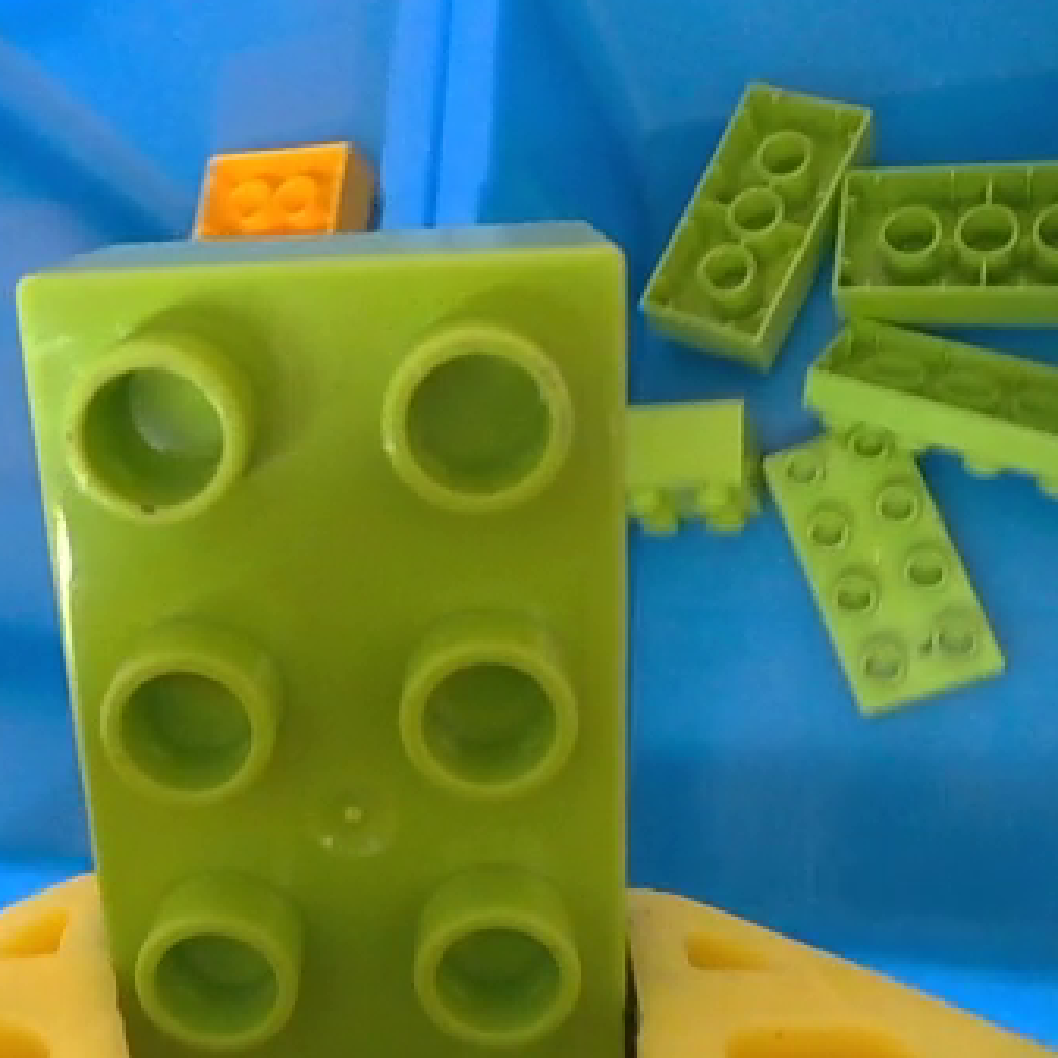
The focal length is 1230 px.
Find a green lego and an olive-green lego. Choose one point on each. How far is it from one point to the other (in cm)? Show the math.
Green lego: pixel (905, 623), depth ≈ 27.0 cm
Olive-green lego: pixel (1031, 419), depth ≈ 26.3 cm
Offset in the image plane ≈ 5.1 cm
Depth offset = 27.0 − 26.3 = 0.7 cm
Distance = √(offset in the image plane² + depth offset²) = √(5.1² + 0.7²) = 5.1 cm
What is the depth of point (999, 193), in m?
0.276
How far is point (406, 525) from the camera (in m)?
0.065
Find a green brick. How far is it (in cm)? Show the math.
Pixel: (729, 284)
Edges: (699, 346), (821, 102)
Apparent size = √((821 − 699)² + (346 − 102)²) = 273 px
True size ≈ 6.6 cm
Depth = focal length × true size ÷ apparent size = 1230 × 6.6 ÷ 273 = 29.7 cm
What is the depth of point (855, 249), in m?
0.287
